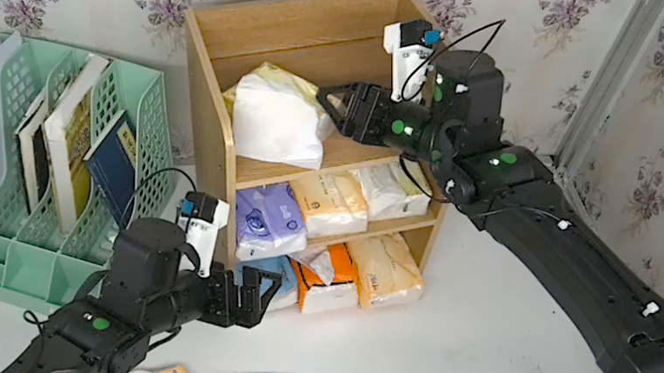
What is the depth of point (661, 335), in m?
0.479
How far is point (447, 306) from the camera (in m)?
1.079
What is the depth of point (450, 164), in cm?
63.6
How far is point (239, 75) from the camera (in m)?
0.791
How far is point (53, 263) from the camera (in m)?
0.977
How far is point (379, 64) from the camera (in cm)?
91.0
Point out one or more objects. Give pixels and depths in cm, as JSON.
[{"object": "yellow cover book", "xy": [69, 128], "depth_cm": 91.4}, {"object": "dark blue book", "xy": [111, 163], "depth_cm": 102.2}, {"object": "white cover book", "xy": [33, 136], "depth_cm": 97.4}]
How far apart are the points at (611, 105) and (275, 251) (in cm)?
72.4
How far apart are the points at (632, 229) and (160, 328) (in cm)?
87.1
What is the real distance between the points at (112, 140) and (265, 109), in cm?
35.8
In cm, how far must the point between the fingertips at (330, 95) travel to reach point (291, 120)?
7.1
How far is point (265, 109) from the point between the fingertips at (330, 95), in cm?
9.5
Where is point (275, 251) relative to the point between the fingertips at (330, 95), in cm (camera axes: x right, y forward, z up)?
-6.7, 4.0, -20.1
